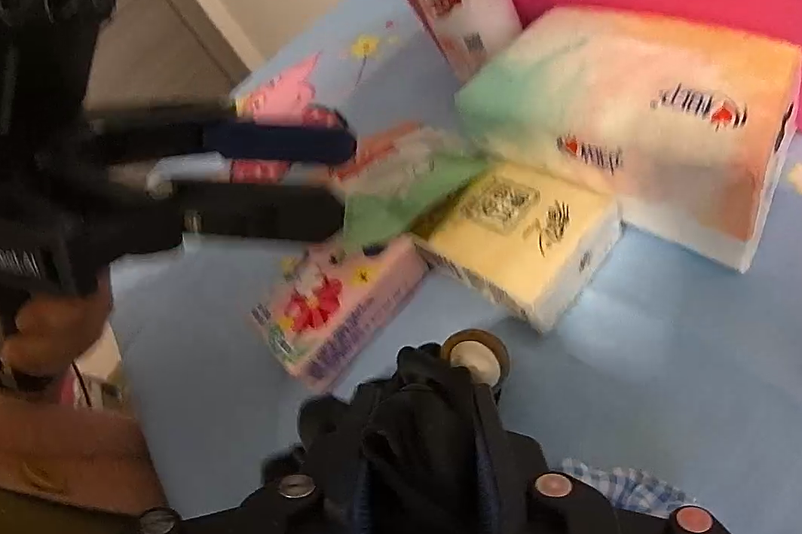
1. What is the depth value of the yellow tissue pack at column 524, row 236 in inches? Leave out the unit.
6.4
2. Next: the pastel tissue pack at column 662, row 114 or the pink box at column 336, row 297, which is closer to the camera?
pastel tissue pack
3. How wide must the gripper open to fit around the pink box at column 336, row 297 in inches? Leave out the unit.
2.4
4. how far away is the pink box at column 336, row 297 from the pastel tissue pack at column 662, row 114
Measure in inches. Leave out the unit.
5.5
